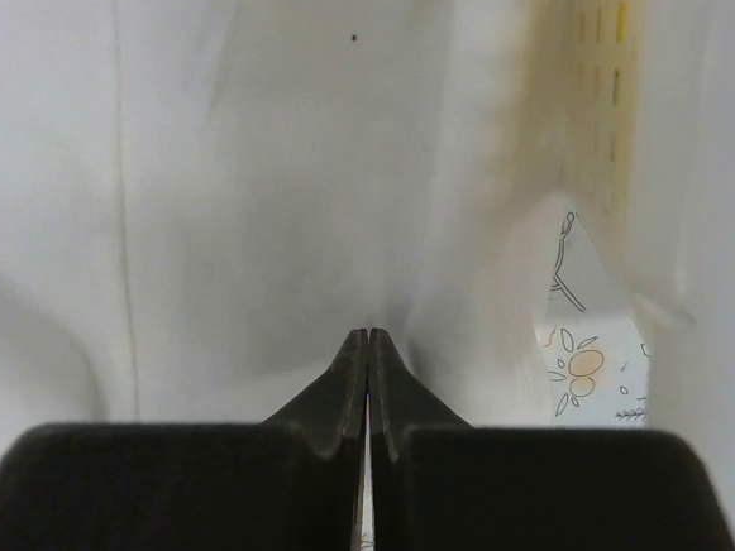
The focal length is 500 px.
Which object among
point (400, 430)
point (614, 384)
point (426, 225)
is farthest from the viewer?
point (614, 384)

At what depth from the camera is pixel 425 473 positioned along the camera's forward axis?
0.106ft

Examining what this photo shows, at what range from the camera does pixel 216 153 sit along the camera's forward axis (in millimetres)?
131

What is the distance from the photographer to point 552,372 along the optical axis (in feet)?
0.569

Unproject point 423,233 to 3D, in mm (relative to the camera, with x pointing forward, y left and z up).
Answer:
(144, -16, 12)

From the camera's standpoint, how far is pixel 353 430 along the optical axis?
0.078 m

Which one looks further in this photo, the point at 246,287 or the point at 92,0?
the point at 246,287

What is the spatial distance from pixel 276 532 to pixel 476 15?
12.8cm

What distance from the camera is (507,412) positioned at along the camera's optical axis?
16.9 centimetres

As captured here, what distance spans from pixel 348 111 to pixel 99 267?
0.266 ft

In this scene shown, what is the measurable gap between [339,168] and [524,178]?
5.3cm

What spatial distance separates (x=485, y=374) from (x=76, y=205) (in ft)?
0.424

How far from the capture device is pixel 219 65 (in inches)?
4.83

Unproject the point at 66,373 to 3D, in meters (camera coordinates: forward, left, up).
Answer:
(0.148, 0.090, -0.029)

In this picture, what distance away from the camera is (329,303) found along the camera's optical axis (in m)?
0.151

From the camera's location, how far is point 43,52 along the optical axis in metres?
0.116

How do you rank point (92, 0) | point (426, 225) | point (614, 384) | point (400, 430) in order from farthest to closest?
1. point (614, 384)
2. point (426, 225)
3. point (92, 0)
4. point (400, 430)

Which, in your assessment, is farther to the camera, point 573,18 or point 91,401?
point 91,401

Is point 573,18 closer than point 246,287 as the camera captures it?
Yes

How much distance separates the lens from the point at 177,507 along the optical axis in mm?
31

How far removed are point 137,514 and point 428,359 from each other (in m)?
0.132

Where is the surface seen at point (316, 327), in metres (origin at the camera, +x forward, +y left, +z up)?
(0.153, 0.016, -0.016)
